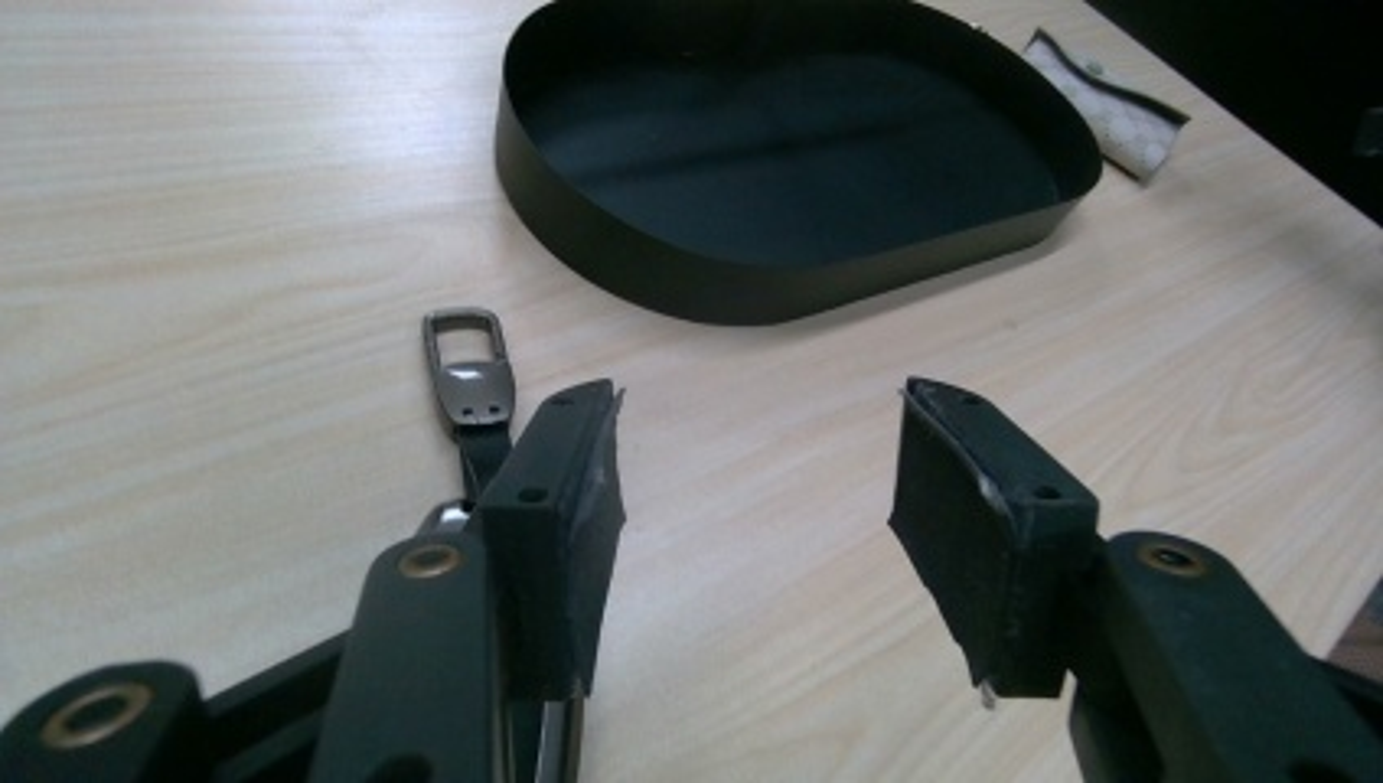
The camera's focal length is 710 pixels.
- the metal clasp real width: 2 cm
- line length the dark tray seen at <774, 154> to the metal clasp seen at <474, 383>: 18 cm
